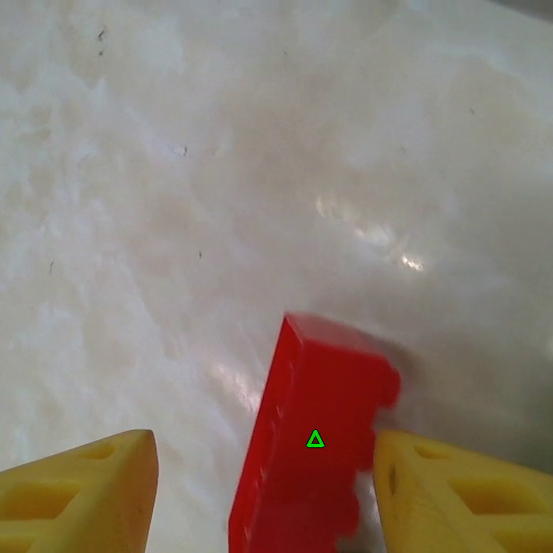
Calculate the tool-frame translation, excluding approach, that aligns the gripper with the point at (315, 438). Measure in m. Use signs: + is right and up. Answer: (+0.010, +0.001)
